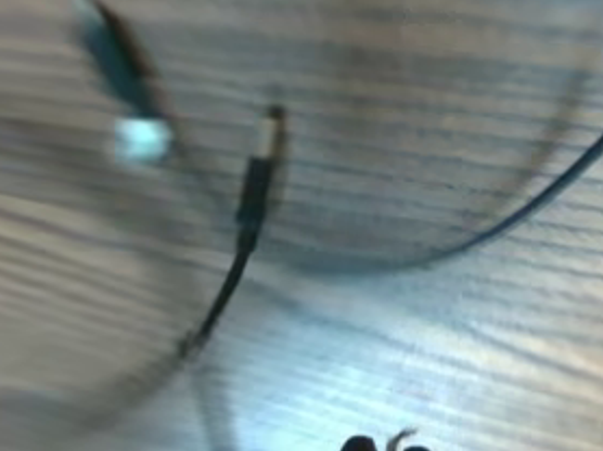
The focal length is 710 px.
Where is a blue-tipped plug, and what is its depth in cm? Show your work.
Position in the image: (139, 129)
Opposite edges: (99, 1), (148, 163)
Span in the image = sqrt((148 - 99)^2 + (163 - 1)^2) = 169 px
Physical span ≈ 4.6 cm
Distance from the camera = focal length * physical span / span in the image = 710 * 4.6 / 169 = 19.3 cm
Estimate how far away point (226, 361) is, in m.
0.234
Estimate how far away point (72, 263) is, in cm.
22.2
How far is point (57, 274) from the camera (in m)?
0.224
